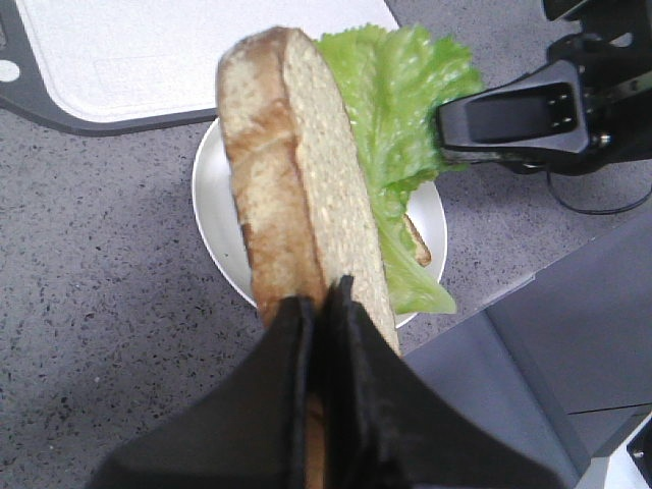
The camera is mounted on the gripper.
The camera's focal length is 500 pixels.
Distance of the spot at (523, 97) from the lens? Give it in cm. 25.4 centimetres or so.
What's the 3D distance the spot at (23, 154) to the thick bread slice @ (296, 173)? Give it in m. ~0.234 metres
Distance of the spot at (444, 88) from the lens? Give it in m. I'd say 0.247 metres.
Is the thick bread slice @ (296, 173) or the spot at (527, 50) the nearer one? Pretty sure it's the thick bread slice @ (296, 173).
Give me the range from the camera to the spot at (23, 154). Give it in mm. Its depth is about 283 millimetres.
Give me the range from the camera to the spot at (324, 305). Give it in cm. Somewhere near 11.8 centimetres.
